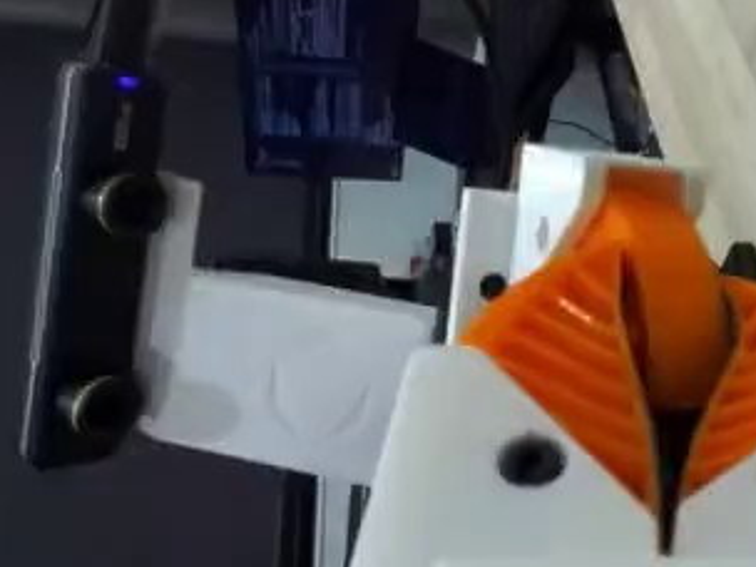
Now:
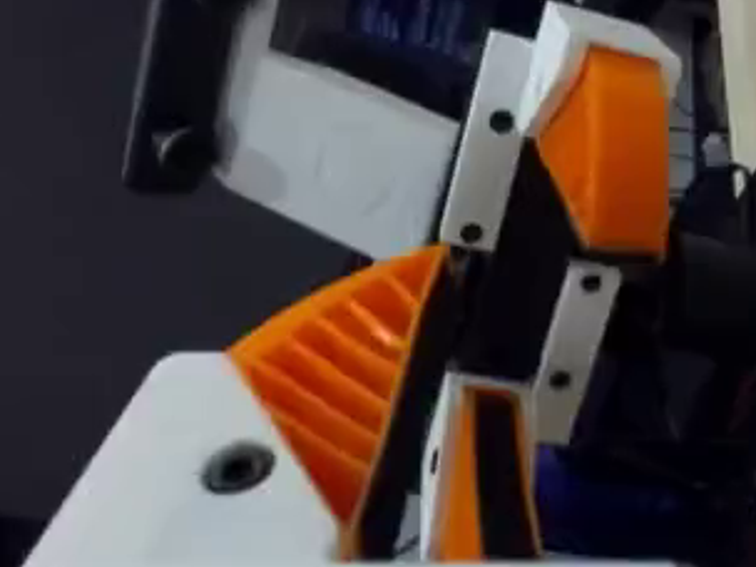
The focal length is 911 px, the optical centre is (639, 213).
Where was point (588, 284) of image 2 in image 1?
hidden
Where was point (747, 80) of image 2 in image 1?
[688, 158]
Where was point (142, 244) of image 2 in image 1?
hidden
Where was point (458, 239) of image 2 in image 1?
hidden
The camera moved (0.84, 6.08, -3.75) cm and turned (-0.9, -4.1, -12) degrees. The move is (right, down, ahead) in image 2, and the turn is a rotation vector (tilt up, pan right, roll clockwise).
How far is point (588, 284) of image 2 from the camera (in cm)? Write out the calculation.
Match in image 1: hidden, so can't triangulate
Depth by eye ≈ 31.7 cm
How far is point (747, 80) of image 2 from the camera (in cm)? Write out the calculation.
Match in image 1: (688, 158)
Lens distortion: small
With the camera's turn undone = (688, 158) rotated by (0.9, 4.1, 12) degrees = (765, 162)
Parallax in y = 162 - 80 = 82 px
Pixels from centre = 162 - 213 = -51 px
Depth = (focal length * move down - pixels from centre * move ahead) / parallax = (911 * 6.08 - (-51) * (-3.75)) / 82 = (5538.88 - 191.25) / 82 = 5347.63 / 82 = 65.2 cm
